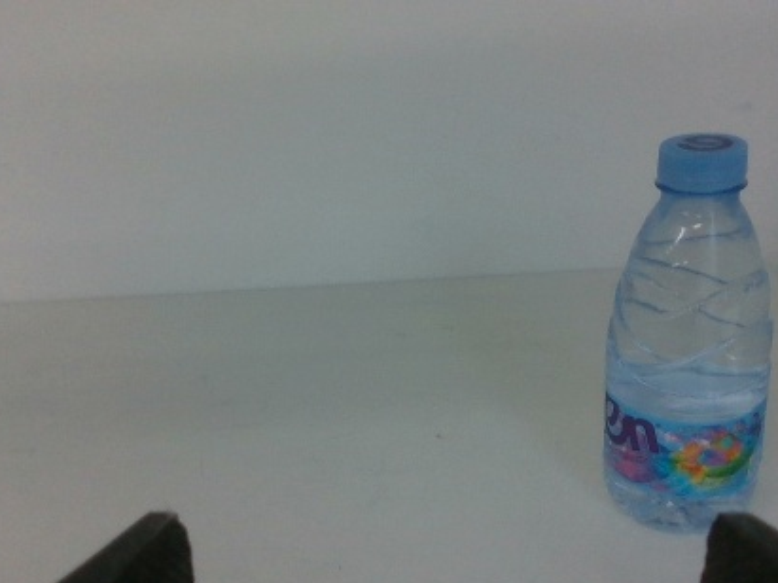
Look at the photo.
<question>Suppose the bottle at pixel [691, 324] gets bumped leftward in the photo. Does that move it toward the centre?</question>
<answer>yes</answer>
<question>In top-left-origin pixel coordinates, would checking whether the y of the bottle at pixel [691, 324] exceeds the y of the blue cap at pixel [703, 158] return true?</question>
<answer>yes</answer>
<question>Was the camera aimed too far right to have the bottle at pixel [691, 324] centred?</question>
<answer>no</answer>
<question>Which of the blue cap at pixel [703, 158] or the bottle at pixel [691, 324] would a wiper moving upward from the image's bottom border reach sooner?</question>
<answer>the bottle</answer>
